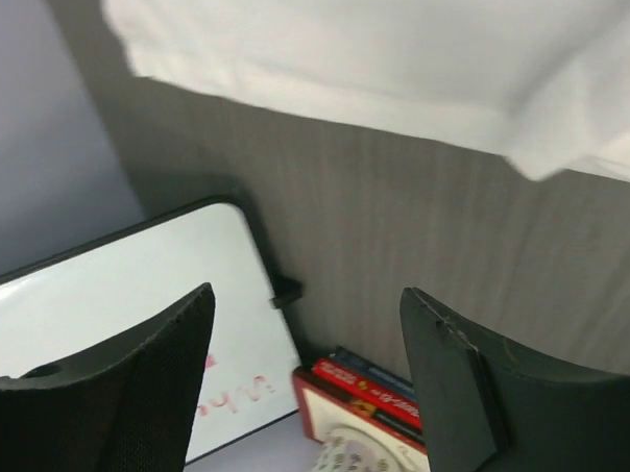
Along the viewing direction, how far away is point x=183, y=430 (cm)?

10.9 centimetres

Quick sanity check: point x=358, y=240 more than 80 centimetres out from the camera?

no

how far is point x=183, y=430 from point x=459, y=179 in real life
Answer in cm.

18.3 centimetres

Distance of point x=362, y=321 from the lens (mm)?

369 millimetres

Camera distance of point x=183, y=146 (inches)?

14.5 inches

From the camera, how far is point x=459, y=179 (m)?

0.224 metres

